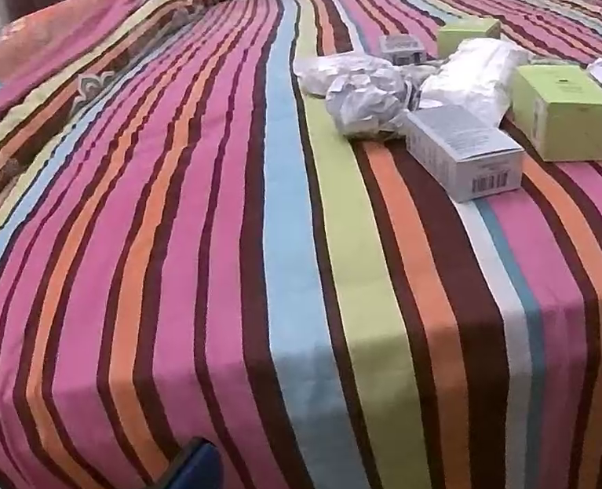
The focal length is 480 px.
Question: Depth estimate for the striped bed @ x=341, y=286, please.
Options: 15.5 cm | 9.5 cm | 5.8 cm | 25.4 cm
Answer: 25.4 cm

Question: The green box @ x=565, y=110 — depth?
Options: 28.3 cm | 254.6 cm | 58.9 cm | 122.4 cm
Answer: 28.3 cm

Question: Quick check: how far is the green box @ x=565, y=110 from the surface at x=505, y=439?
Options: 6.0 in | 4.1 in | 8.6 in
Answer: 8.6 in

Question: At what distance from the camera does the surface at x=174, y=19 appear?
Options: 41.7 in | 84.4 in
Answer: 41.7 in

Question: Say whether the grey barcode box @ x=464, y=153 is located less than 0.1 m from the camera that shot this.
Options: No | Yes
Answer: No

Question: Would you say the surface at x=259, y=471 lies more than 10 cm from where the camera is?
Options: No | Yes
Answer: Yes

